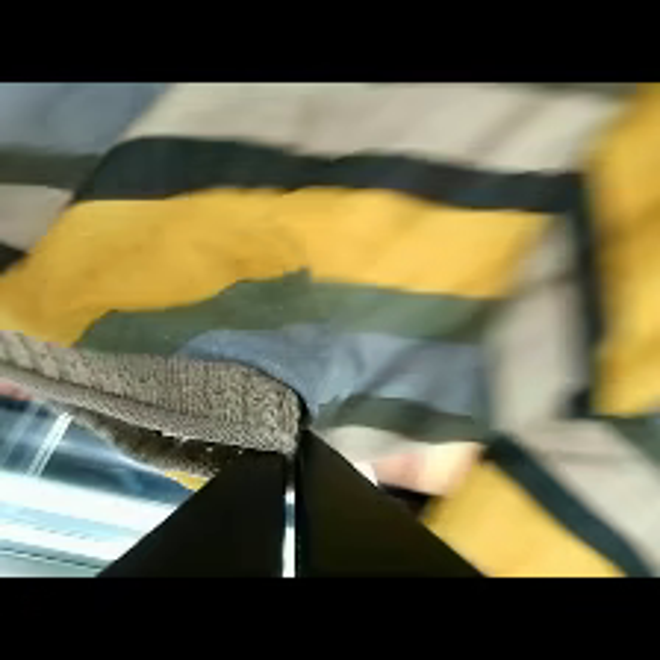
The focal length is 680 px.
depth reading for pixel (33, 528) - 262 millimeters.
range to pixel (42, 517) - 260 millimeters.
depth of pixel (98, 540) - 264 millimeters.
estimated 3D distance, pixel (42, 517) to pixel (98, 540) - 23 millimeters.
